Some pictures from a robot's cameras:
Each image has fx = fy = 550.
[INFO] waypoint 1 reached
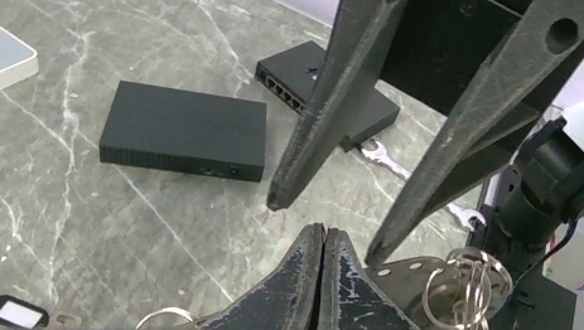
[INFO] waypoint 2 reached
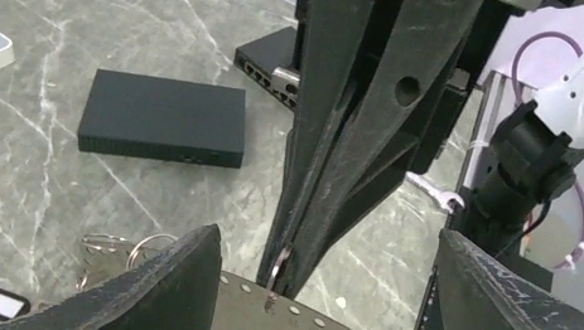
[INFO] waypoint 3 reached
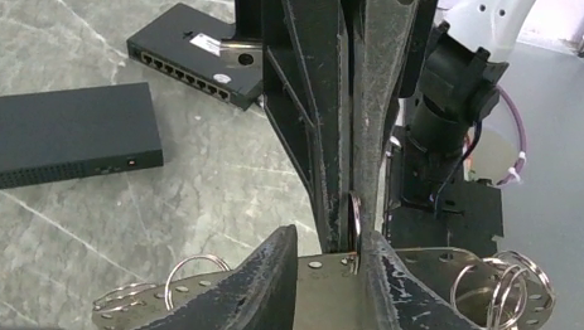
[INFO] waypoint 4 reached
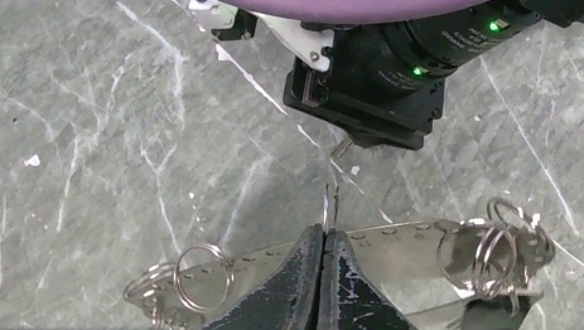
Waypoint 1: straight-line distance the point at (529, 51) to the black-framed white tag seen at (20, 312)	42.8 centimeters
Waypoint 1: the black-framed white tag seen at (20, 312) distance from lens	43.7 centimeters
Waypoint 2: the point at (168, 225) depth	52.1 centimeters
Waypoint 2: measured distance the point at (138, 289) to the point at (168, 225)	43.0 centimeters
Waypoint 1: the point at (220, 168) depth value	56.2 centimeters
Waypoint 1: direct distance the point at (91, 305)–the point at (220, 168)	17.7 centimeters
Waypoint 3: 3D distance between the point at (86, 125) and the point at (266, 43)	40.7 centimeters
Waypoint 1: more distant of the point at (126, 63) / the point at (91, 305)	The point at (126, 63)
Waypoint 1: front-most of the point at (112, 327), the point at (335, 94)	The point at (335, 94)
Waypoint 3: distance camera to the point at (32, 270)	47.5 centimeters
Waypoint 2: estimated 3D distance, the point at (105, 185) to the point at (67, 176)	3.5 centimeters
